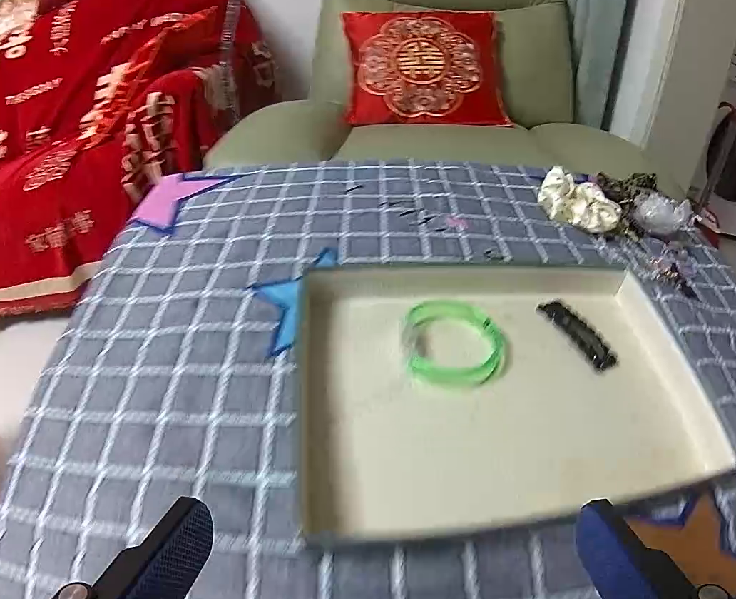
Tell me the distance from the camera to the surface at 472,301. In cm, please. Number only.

35.5

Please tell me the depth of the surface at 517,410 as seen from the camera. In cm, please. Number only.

27.3

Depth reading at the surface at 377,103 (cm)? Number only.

103.1

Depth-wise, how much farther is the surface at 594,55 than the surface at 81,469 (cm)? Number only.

86.1

